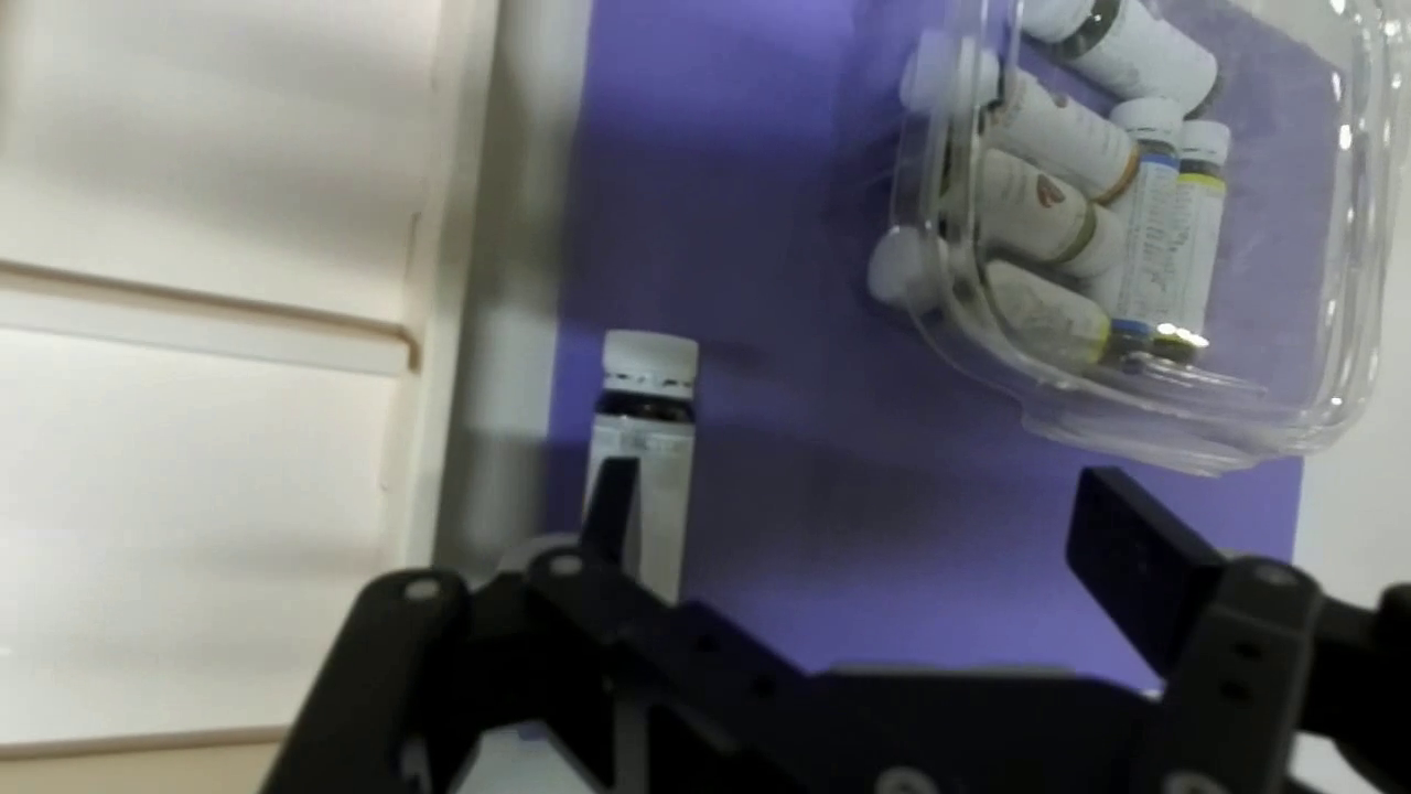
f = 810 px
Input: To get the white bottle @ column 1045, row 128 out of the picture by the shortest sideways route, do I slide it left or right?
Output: Right.
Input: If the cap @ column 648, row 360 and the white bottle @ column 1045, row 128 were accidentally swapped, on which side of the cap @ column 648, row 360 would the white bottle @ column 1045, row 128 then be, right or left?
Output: Left.
